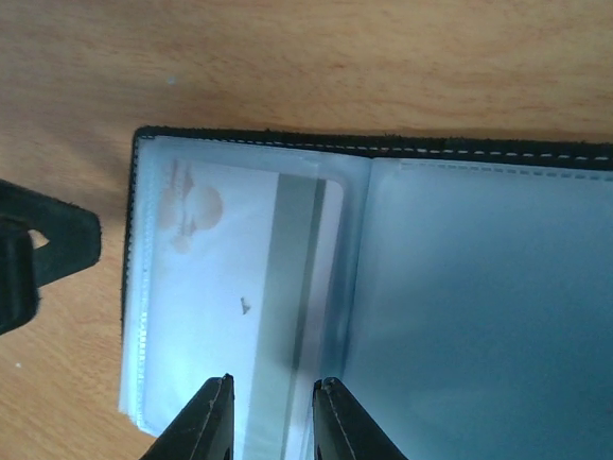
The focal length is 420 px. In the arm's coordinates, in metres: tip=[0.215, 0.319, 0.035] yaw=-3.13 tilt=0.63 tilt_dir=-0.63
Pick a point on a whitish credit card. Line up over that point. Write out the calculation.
Whitish credit card: at (215, 276)
Where the gripper would land: (304, 376)
Offset right in the picture ≈ -0.027 m
Offset up in the picture ≈ 0.024 m
Picture right, in the arm's axes = (cos(yaw), sin(yaw)) = (cos(-3.13), sin(-3.13)) = (-1.000, -0.012)
Picture up, in the arm's axes = (-sin(yaw), cos(yaw)) = (0.012, -1.000)
Move = offset right × picture right + offset up × picture up = -0.027 × (-1.000, -0.012) + 0.024 × (0.012, -1.000) = (0.027, -0.024) m
Target = tip + move = (0.215, 0.319) + (0.027, -0.024) = (0.242, 0.295) m
Distance to move = √(0.027² + (-0.024)²) = 0.036 m
Lined up before the move (within 0.02 m)? 0.036 ≥ 0.02, so no
